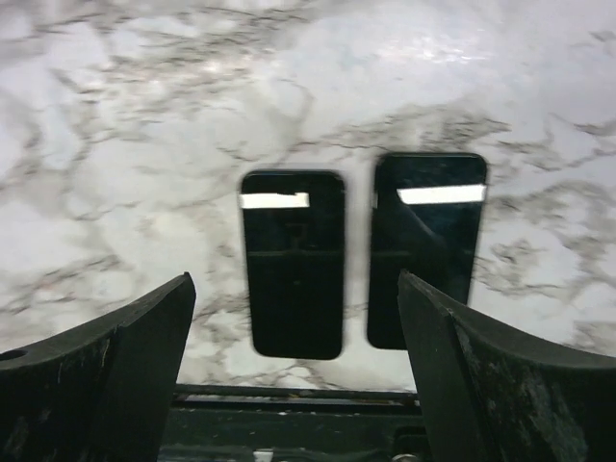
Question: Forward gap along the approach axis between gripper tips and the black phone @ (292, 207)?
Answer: 3.7 inches.

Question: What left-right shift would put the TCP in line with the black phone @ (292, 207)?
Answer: 0.2 inches to the left.

